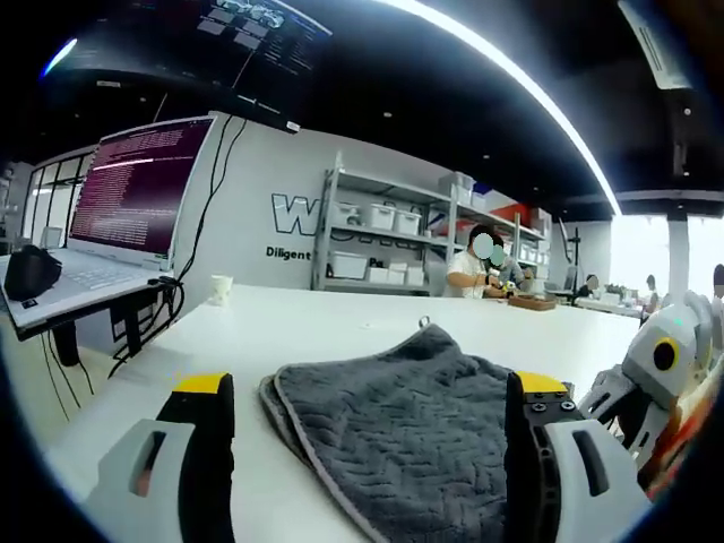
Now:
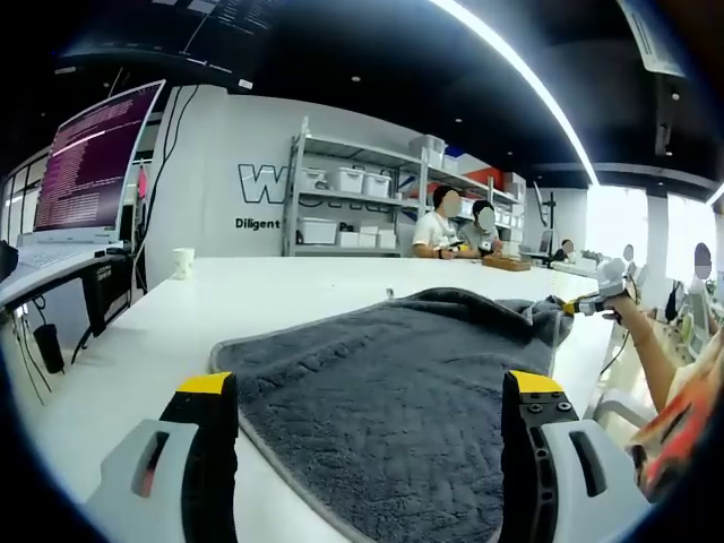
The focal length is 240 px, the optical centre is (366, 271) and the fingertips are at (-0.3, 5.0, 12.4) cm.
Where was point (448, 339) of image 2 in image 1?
[473, 378]
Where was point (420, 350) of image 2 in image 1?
[447, 386]
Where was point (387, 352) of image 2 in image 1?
[418, 387]
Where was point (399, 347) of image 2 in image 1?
[429, 383]
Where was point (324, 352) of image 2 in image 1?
[361, 385]
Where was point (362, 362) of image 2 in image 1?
[394, 394]
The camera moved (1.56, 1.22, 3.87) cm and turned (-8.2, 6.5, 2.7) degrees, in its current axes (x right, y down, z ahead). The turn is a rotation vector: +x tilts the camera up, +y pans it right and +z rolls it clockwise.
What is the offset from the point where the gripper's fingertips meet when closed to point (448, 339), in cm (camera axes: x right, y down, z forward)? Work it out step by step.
In image 1: (473, 378)
Lens distortion: too large to triangulate
Depth by eye ≈ 32.0 cm
Right of the camera ≈ 11.8 cm
Down from the camera ≈ 9.9 cm
Offset = (right, down, depth) - fingertips = (11.8, 9.9, 32.0) - (-0.3, 5.0, 12.4) = (12.1, 4.9, 19.6) cm
Would the fingertips close on that exact spot? no
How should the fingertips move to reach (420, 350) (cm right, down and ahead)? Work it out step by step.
In image 1: (447, 386)
Lens distortion: too large to triangulate
Depth by eye ≈ 29.0 cm
Right of the camera ≈ 6.9 cm
Down from the camera ≈ 10.1 cm
Offset = (right, down, depth) - fingertips = (6.9, 10.1, 29.0) - (-0.3, 5.0, 12.4) = (7.2, 5.1, 16.6) cm
Would the fingertips close on that exact spot? no
